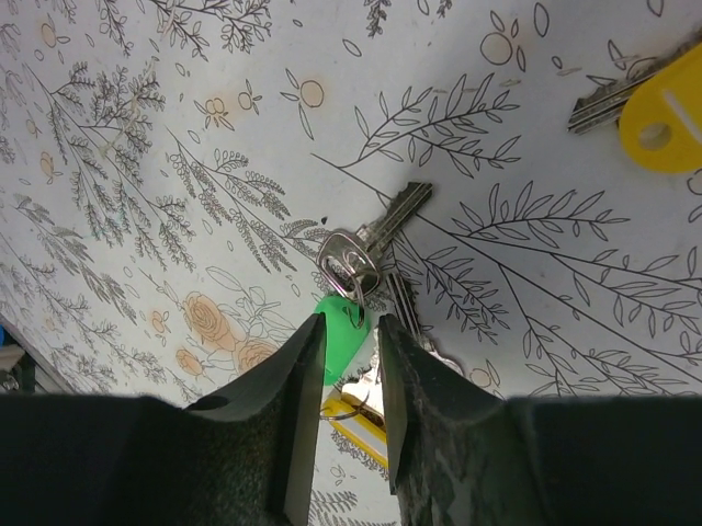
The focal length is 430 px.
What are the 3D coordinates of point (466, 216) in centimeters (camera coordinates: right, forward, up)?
(3.2, 12.5, 1.5)

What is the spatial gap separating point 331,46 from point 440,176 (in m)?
0.049

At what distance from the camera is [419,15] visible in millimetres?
110

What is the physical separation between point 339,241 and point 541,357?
7.5cm

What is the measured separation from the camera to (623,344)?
117 millimetres

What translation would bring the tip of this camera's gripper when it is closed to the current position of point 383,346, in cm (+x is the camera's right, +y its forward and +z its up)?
(1.0, -0.8, -0.7)

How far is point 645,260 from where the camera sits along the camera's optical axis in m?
0.107

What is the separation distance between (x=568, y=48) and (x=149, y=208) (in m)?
0.174

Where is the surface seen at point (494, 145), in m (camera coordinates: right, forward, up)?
(0.037, 0.113, 0.033)

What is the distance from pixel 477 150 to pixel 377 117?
31mm

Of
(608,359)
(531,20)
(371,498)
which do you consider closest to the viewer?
(531,20)

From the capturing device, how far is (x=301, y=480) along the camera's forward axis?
92 millimetres

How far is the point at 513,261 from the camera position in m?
0.123

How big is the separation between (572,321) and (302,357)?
0.077m

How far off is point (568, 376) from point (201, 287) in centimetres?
15.5

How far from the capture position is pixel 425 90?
0.117 meters

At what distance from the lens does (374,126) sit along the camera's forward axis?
12.8 centimetres

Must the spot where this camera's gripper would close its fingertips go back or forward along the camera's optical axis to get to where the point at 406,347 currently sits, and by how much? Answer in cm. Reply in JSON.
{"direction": "back", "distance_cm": 4.1}

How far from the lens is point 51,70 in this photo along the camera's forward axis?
0.622ft

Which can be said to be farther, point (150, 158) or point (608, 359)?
point (150, 158)

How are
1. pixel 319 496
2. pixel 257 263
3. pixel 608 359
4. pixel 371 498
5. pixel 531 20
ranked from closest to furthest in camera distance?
pixel 531 20, pixel 608 359, pixel 257 263, pixel 371 498, pixel 319 496

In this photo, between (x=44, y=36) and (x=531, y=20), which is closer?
(x=531, y=20)

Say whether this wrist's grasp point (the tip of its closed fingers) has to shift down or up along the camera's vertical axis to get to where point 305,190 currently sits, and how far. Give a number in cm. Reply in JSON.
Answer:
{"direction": "up", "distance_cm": 4.5}

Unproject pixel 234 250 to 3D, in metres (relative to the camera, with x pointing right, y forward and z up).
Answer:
(-0.050, 0.178, 0.007)

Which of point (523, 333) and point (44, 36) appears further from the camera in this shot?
point (44, 36)

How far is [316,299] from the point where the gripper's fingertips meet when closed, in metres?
0.023

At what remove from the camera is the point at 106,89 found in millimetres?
177
